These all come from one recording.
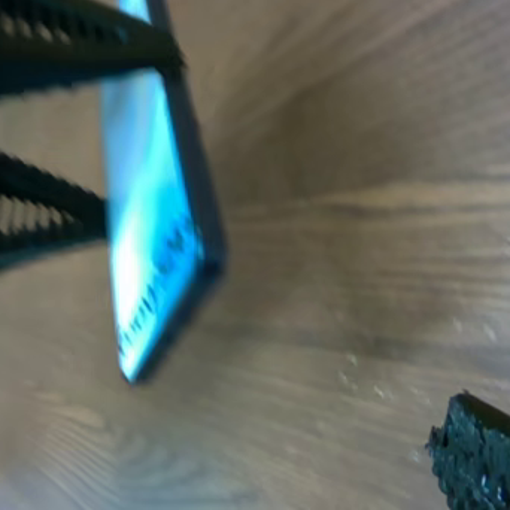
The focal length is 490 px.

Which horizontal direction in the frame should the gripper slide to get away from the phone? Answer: right
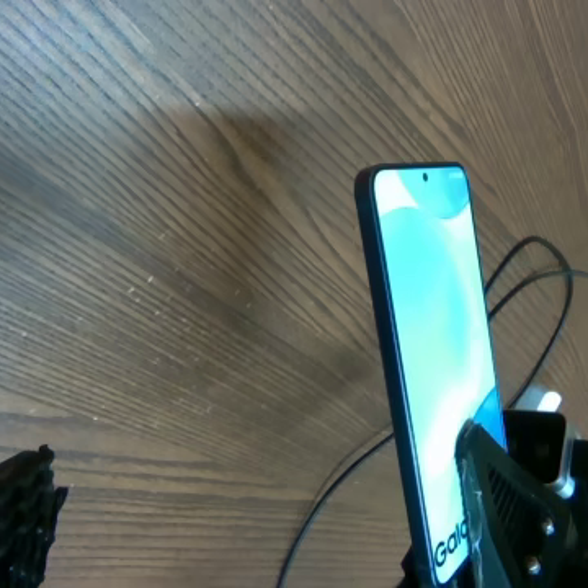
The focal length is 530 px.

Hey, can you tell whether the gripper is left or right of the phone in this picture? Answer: left
